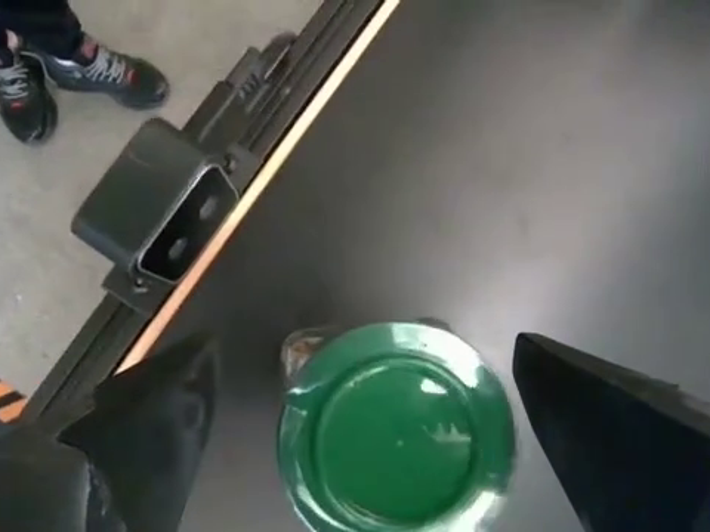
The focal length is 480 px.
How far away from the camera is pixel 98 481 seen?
0.193 feet

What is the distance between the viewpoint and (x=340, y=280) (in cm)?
19.5

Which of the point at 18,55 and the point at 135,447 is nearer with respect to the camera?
the point at 135,447

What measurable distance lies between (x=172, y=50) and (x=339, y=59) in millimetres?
941

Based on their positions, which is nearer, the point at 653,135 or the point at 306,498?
the point at 306,498

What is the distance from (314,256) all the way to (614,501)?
0.136 metres

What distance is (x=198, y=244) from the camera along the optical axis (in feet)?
0.553

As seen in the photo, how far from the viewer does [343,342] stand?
86 millimetres

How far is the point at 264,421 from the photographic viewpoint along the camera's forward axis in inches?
7.32

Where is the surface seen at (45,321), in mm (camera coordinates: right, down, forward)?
(-601, 108, 886)

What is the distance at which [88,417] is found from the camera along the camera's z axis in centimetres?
6.3

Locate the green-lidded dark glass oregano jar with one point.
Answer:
(397, 445)

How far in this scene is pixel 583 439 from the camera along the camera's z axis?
8.6 centimetres

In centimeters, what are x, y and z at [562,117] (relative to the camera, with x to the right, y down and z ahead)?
(8.9, -6.4, 21.1)

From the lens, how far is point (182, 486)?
0.284 ft

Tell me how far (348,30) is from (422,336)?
16.2cm

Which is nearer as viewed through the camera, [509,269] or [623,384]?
[623,384]

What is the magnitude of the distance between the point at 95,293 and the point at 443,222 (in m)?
0.891
